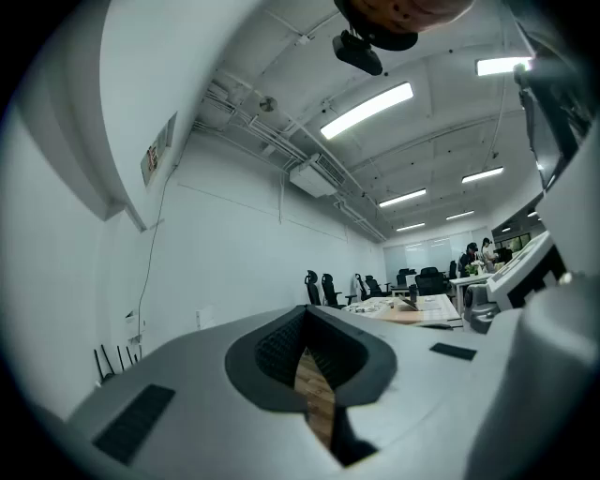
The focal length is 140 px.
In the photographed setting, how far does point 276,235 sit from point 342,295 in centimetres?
233.6

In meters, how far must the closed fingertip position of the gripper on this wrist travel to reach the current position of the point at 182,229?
1.752

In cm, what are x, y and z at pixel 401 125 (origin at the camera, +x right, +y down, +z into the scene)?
(167.3, -187.9, 166.2)

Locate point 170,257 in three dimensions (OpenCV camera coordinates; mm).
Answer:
(-1336, 194, 1144)

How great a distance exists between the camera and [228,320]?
1.440 metres

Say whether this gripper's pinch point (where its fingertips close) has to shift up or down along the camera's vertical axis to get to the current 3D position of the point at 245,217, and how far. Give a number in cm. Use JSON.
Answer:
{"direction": "up", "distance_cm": 34.0}

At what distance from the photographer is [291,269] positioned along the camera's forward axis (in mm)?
2317

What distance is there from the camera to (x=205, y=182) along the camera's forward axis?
5.029ft

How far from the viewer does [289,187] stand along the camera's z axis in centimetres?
265.7

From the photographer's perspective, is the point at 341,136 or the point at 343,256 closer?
the point at 341,136

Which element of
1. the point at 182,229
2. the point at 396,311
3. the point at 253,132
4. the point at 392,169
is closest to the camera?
the point at 396,311

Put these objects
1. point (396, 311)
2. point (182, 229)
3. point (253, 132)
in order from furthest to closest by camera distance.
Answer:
point (253, 132) → point (182, 229) → point (396, 311)

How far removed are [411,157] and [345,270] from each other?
324.8 centimetres

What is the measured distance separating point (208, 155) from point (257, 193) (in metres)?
0.904

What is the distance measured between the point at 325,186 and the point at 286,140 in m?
1.101

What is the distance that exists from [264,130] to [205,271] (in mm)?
1983

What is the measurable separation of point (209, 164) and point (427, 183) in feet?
17.397

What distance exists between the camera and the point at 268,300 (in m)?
1.892

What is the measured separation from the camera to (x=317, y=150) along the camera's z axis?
7.863 feet

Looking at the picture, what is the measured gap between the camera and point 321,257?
2.978 meters

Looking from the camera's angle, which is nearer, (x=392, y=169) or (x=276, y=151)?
(x=276, y=151)

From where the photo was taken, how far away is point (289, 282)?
222.7cm

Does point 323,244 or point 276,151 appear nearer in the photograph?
point 276,151

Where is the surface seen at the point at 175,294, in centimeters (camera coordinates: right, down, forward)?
(-126.9, 57.5, 110.9)

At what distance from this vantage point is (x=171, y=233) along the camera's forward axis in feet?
3.894

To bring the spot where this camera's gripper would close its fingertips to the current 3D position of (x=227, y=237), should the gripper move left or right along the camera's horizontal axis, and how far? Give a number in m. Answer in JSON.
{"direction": "left", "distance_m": 0.922}

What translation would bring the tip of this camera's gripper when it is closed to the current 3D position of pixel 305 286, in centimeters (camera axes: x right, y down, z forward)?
(7.6, 81.0, 235.6)
